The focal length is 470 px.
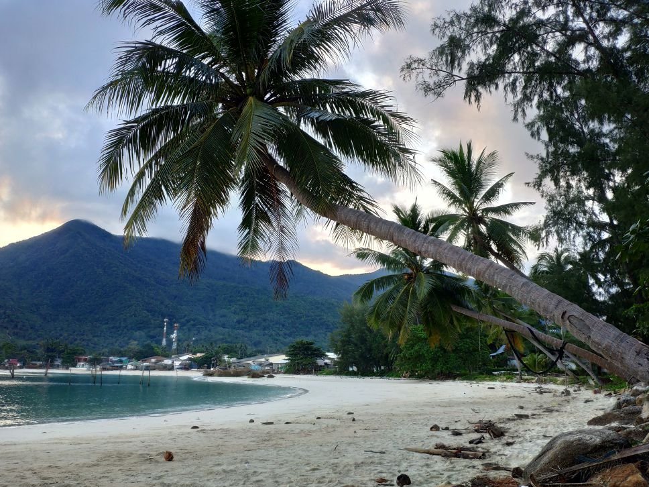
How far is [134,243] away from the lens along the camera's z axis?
9.33 meters

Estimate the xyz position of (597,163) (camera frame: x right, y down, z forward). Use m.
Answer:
(7.05, -2.09, 12.51)

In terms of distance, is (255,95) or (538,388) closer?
(255,95)

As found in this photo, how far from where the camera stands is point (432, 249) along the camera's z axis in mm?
6023

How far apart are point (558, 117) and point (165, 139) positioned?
989 centimetres

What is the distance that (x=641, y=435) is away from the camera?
591 centimetres

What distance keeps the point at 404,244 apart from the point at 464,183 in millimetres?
11482

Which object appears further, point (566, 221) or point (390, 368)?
point (390, 368)

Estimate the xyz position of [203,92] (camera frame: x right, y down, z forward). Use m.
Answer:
(-2.08, -2.59, 7.98)

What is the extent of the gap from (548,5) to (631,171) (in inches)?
185

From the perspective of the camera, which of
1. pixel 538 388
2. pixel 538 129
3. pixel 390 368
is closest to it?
pixel 538 129

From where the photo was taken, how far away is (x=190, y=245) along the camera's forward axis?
8617 millimetres

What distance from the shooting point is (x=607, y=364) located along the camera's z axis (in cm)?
867

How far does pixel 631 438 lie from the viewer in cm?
582

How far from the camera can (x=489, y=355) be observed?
158ft

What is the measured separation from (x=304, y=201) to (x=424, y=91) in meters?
5.67

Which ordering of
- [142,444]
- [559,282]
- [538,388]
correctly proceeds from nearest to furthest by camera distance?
[142,444] < [559,282] < [538,388]

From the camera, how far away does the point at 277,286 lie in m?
10.3

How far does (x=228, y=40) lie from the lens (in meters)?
7.83

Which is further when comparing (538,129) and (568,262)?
(568,262)

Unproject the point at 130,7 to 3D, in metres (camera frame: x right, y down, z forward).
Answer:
(-3.32, -4.03, 7.87)

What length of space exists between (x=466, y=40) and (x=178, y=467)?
35.7 feet

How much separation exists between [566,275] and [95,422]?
18.9 metres
